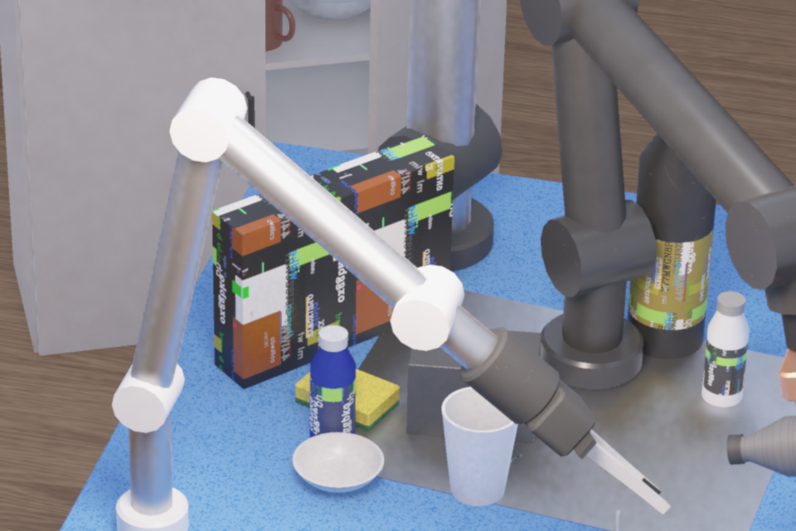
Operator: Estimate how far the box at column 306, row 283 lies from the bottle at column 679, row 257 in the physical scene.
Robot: Around 0.41 metres
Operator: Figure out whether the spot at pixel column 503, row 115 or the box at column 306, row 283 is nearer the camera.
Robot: The box at column 306, row 283
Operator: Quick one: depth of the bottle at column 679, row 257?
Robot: Around 3.24 metres
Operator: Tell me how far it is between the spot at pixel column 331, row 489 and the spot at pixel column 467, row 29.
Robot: Around 0.58 metres
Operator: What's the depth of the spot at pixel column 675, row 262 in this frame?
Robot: Around 3.24 metres
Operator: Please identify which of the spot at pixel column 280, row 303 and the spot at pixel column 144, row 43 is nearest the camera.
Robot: The spot at pixel column 280, row 303
